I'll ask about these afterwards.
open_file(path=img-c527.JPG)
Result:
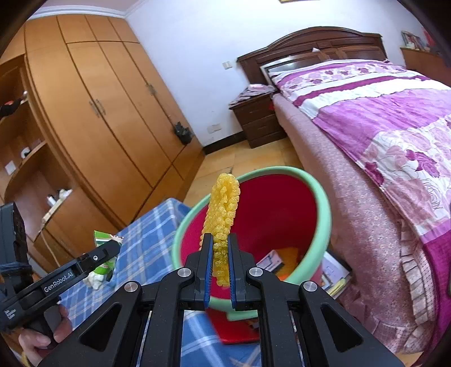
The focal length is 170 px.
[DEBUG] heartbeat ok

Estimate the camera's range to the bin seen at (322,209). ~7.0 in
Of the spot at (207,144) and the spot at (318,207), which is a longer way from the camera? the spot at (207,144)
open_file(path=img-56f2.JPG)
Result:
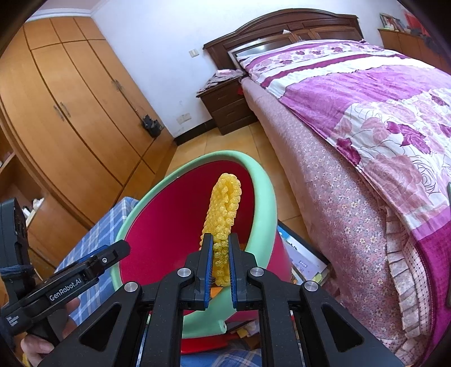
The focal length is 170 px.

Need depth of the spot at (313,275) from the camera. ~11.6 in
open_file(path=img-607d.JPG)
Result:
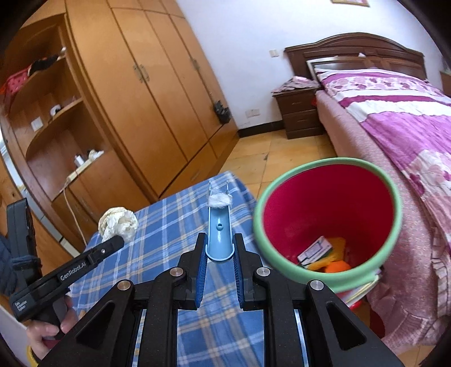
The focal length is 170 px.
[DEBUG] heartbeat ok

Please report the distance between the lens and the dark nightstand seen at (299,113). ~58.6 in
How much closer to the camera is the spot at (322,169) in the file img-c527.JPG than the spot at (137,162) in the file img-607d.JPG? 16.2 in
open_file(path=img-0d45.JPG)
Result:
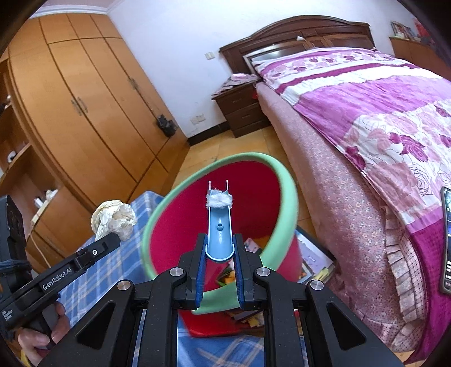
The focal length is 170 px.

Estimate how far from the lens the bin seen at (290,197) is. ~6.8 in
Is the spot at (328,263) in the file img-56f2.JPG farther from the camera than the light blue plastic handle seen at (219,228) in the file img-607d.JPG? yes
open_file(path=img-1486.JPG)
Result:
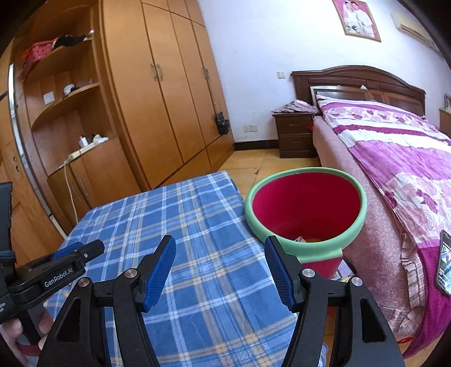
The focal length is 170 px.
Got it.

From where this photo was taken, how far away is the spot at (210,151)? ~69.0 in
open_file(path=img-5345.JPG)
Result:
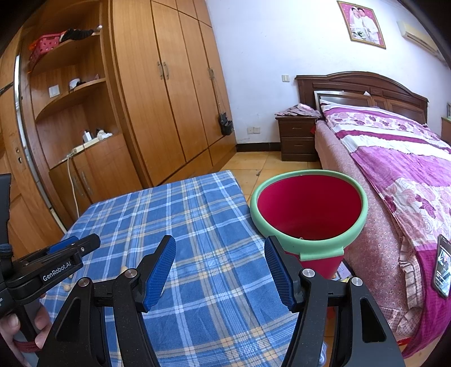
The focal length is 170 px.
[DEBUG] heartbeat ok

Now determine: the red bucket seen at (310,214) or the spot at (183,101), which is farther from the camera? the spot at (183,101)
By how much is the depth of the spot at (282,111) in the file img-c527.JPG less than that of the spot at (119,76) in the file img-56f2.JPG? 7.6 in
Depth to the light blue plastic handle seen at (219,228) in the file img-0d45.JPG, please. ~4.8 in
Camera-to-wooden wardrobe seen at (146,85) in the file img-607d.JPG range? ~36.7 in
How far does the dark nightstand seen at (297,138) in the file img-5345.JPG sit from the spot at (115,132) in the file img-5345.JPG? ~66.6 in
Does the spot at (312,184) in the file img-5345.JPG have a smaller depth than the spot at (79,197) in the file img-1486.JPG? yes
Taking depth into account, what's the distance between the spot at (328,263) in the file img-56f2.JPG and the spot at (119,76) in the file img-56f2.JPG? ~85.3 in
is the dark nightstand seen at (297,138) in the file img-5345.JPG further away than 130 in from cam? no
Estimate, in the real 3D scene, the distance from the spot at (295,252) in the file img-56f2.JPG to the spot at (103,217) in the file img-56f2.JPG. ~20.3 in
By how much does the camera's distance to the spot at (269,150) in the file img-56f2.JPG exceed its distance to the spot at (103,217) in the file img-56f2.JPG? ~32.1 in
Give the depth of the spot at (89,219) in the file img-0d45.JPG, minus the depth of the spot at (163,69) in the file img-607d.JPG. -8.9 in
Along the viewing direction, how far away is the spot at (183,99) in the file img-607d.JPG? ~49.7 in
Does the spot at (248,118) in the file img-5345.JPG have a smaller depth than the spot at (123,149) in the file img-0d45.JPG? no
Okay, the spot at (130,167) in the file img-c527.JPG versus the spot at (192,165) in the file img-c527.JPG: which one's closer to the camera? the spot at (130,167) in the file img-c527.JPG
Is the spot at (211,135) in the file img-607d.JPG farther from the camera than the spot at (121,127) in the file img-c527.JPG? yes
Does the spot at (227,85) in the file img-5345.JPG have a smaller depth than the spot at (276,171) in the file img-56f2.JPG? no
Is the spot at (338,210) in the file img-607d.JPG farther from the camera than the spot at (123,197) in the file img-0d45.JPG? no
